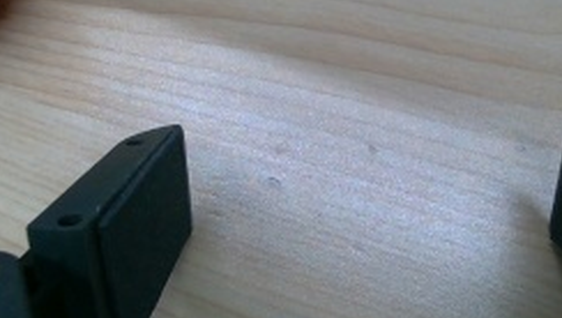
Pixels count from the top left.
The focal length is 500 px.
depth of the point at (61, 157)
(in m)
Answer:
I'd estimate 0.115 m.
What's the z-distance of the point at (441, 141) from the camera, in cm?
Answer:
The point at (441, 141) sits about 10.7 cm away.
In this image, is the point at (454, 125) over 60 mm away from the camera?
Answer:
Yes
